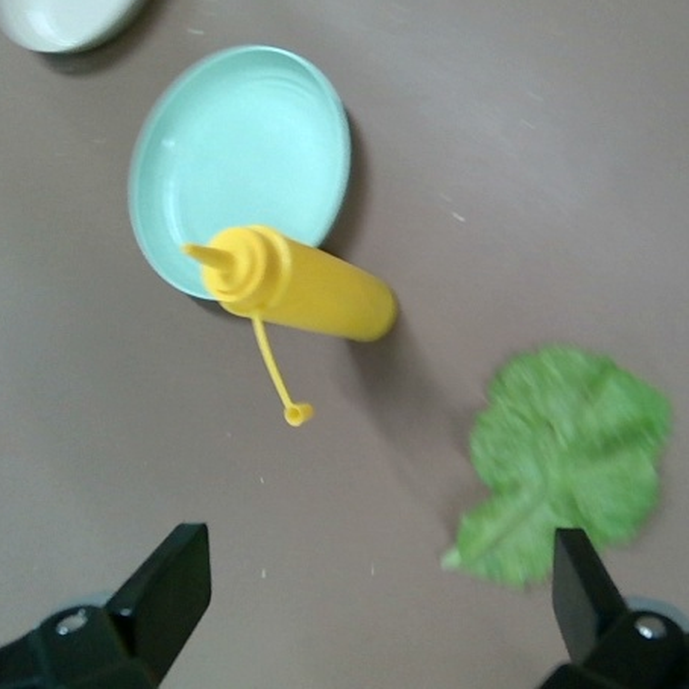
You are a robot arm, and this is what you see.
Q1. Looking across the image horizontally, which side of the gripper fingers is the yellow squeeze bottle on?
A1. left

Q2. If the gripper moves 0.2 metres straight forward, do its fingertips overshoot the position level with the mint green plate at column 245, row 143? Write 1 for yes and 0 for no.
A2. 0

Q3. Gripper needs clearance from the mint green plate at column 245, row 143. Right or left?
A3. right

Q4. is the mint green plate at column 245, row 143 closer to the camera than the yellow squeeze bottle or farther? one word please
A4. farther

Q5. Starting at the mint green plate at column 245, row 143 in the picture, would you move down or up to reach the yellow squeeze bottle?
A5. down

